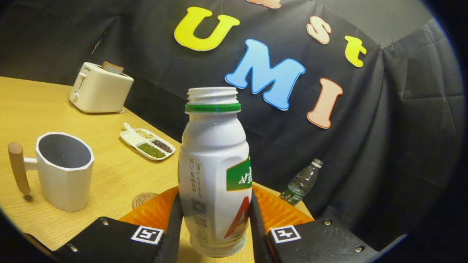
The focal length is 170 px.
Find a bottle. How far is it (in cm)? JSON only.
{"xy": [213, 163], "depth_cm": 9.4}
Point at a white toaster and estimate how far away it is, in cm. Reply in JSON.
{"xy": [102, 86], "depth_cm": 45.1}
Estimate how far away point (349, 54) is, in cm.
68.8
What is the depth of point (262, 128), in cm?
75.4
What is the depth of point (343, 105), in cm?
72.3
